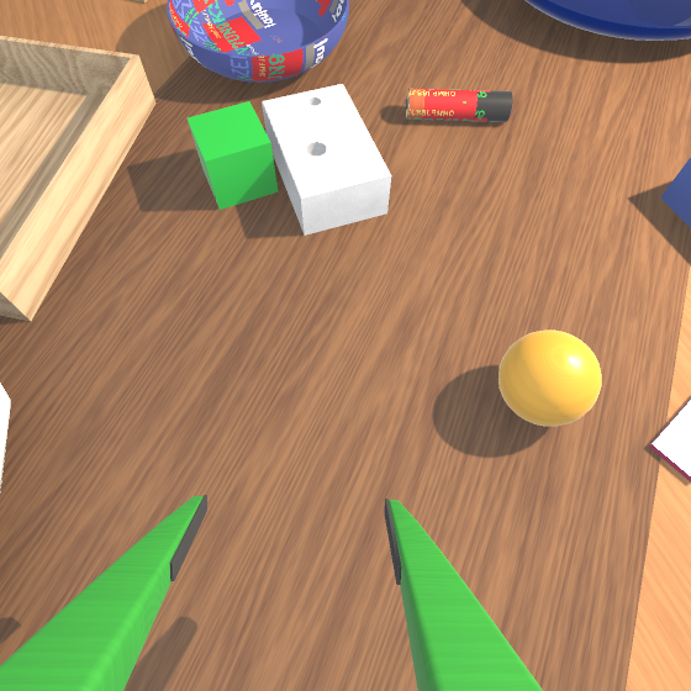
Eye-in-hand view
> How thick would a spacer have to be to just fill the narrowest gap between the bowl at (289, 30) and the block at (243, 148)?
1.6 inches.
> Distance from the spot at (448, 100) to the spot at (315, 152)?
3.9 inches.
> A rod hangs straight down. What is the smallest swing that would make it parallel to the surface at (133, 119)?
0 deg.
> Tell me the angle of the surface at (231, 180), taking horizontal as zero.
90 deg.
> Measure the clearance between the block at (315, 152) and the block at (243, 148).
0.2 inches.
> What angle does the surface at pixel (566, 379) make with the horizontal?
26 deg.
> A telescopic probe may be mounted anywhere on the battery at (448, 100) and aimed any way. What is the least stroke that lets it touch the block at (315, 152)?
1.5 inches.
